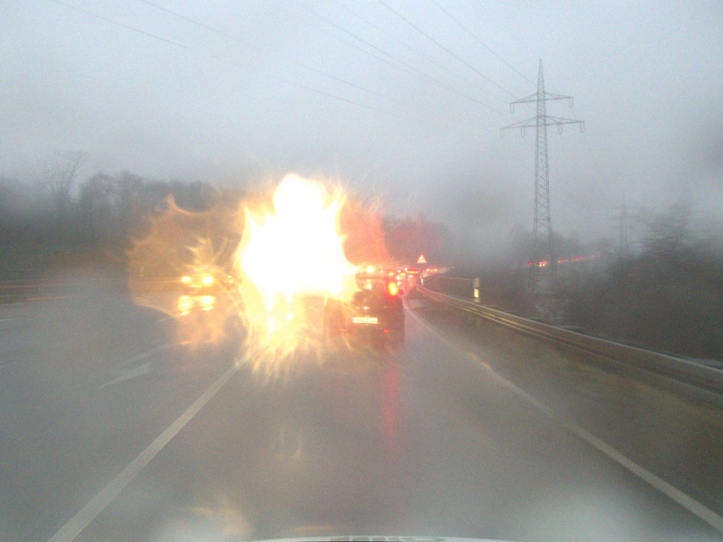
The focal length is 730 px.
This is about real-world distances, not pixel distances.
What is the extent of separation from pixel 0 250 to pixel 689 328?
2398 cm

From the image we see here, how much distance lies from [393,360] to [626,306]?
274 inches

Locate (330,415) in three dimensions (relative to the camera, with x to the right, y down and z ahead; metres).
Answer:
(-0.31, 1.40, 7.40)

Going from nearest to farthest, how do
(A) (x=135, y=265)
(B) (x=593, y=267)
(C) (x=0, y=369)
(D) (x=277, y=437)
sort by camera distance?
(D) (x=277, y=437) < (C) (x=0, y=369) < (B) (x=593, y=267) < (A) (x=135, y=265)

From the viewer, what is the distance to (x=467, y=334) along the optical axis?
17271 mm

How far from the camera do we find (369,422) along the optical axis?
274 inches

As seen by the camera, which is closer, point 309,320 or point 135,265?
point 309,320

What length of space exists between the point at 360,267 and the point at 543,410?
5.97 metres

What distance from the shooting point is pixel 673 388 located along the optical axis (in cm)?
833

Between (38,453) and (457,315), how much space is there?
12.6m

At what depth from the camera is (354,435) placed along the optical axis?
664 cm

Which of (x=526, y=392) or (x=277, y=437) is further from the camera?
(x=526, y=392)

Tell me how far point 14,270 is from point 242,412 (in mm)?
24639

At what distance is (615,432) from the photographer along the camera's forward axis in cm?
696

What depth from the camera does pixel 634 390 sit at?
862 cm

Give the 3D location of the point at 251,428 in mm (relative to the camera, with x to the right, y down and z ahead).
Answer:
(-1030, 1408, 6818)

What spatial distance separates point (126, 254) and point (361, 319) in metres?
26.4

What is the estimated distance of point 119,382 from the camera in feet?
31.2

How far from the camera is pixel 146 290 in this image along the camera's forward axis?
38.2 metres

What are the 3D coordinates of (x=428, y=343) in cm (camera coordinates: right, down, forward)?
(125, 130, 1377)

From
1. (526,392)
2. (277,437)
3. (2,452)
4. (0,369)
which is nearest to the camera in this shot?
(2,452)

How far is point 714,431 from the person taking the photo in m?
6.64

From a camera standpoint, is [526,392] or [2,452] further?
[526,392]
